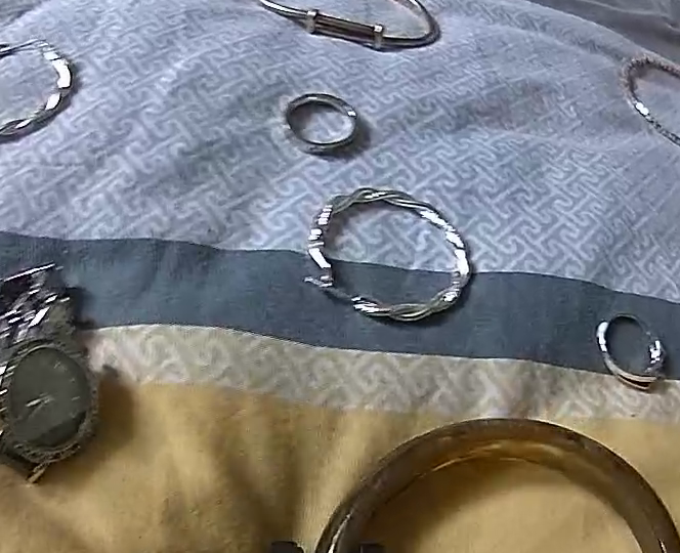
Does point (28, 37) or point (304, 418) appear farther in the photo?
point (28, 37)

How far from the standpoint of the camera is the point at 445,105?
0.642 ft

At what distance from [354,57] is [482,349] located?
0.111 m

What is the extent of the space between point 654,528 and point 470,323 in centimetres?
6.3

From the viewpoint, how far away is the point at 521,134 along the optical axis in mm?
198

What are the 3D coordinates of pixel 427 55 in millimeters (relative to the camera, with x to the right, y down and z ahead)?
(31, -79, 214)

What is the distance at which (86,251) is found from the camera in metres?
0.133

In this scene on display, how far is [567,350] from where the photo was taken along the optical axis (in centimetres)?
14.6

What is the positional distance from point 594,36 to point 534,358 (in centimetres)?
20.8

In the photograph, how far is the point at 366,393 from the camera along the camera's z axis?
0.415 ft

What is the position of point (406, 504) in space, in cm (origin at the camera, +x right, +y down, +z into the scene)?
(1.3, 4.3, 11.5)

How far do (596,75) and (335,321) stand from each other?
0.614 feet

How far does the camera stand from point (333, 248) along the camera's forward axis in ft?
0.487

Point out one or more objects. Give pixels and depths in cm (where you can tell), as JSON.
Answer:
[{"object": "clasp bangle", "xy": [347, 9]}, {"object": "watch", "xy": [39, 400], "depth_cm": 10.6}, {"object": "amber bangle", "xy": [649, 522]}]

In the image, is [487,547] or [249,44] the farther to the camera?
[249,44]

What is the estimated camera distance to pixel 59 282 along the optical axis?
0.417 feet

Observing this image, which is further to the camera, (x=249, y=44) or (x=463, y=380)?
(x=249, y=44)

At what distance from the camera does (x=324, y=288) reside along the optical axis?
14.1 cm
